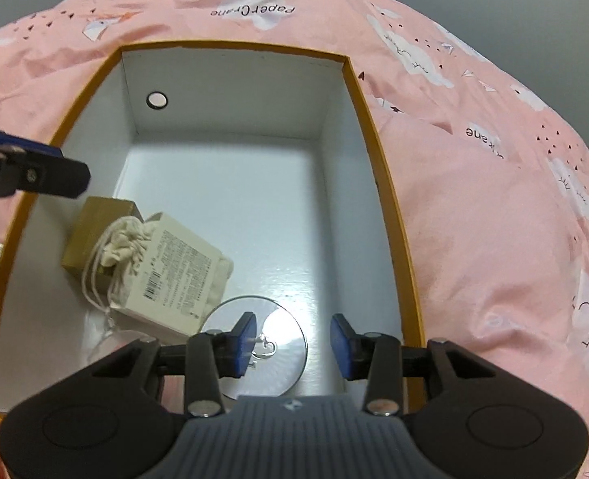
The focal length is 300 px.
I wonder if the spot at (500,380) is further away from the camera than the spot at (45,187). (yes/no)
no
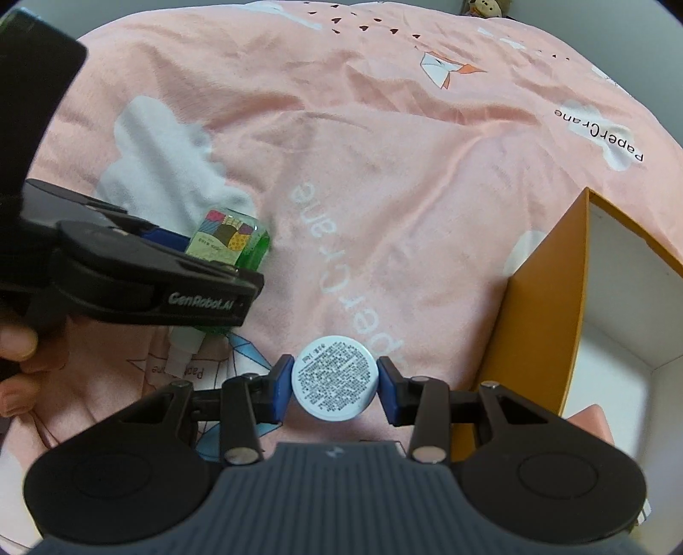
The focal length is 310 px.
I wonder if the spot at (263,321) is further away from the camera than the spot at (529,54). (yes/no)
no
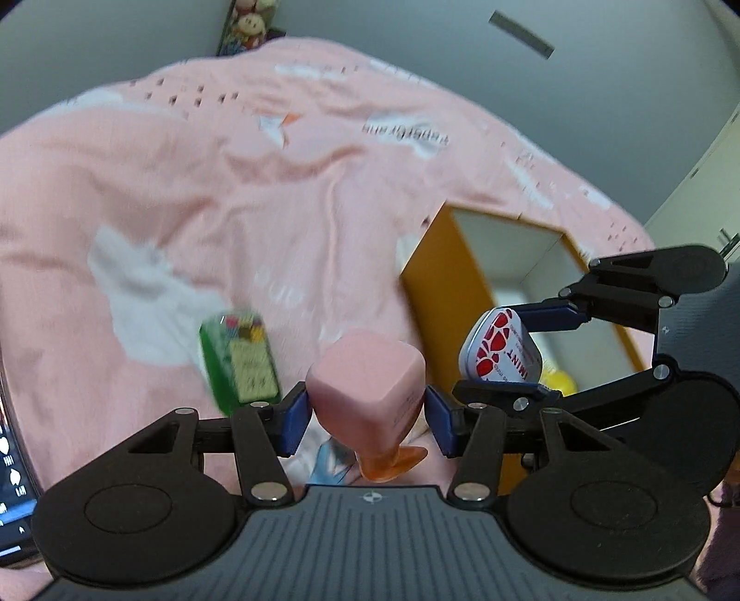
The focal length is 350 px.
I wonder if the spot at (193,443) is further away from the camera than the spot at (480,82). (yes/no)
no
